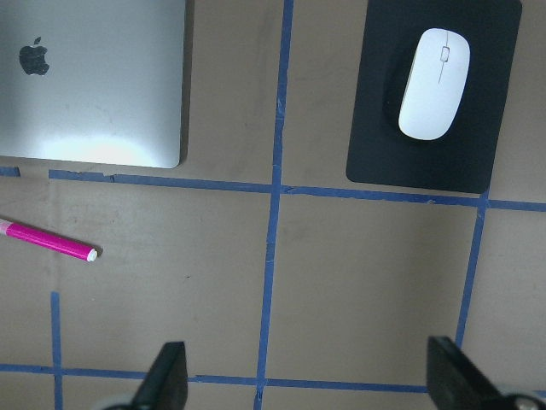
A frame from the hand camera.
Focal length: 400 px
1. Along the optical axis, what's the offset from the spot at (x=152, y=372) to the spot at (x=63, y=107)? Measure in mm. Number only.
296
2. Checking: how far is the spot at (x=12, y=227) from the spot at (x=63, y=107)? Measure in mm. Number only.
147
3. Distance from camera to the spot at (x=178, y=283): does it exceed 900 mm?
no
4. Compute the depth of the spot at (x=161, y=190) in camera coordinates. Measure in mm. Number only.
443
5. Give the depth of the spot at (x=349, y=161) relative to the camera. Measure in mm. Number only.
441
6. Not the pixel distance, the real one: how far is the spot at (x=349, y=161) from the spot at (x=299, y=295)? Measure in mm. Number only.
167
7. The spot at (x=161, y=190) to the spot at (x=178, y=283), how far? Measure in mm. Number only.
110
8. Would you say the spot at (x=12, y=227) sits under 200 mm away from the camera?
no
